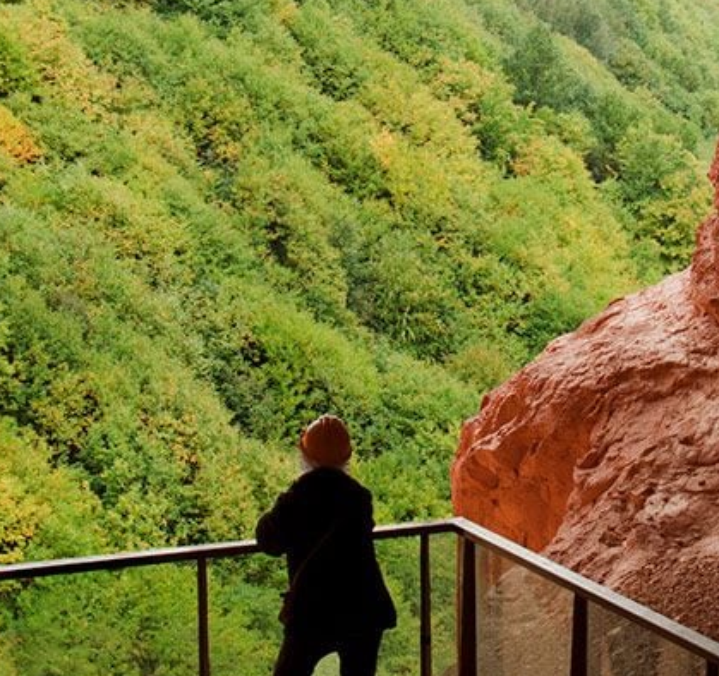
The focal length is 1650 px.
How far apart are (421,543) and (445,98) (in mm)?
20983

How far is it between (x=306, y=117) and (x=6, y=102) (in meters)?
5.02

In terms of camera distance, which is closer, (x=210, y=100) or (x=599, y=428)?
(x=599, y=428)

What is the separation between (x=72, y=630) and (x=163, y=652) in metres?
0.53

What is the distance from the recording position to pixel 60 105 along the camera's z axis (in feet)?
79.2

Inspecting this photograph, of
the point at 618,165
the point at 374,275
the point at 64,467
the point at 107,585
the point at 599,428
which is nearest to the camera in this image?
the point at 107,585

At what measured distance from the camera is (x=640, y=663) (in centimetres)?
677

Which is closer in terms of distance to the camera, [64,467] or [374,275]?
[64,467]

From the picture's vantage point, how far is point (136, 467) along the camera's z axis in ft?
66.1

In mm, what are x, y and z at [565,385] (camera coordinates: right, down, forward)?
(1658, 379, 13348)

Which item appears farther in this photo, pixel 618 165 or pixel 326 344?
pixel 618 165

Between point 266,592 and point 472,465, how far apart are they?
4.44m

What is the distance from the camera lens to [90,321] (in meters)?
21.5

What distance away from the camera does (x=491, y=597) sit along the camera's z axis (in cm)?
791

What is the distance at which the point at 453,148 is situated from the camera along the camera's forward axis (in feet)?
89.5

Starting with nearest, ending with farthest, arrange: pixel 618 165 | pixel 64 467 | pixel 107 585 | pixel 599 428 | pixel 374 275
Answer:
pixel 107 585, pixel 599 428, pixel 64 467, pixel 374 275, pixel 618 165

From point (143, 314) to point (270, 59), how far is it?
6582mm

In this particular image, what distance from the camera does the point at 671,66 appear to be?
34.1m

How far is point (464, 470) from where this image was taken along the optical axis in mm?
14191

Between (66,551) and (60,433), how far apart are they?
1.80 m

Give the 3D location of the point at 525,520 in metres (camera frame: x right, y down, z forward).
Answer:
(1.40, 1.53, 13.91)

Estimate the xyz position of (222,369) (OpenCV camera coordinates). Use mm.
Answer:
(-1850, 427, 22110)

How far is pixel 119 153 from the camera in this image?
23888 mm
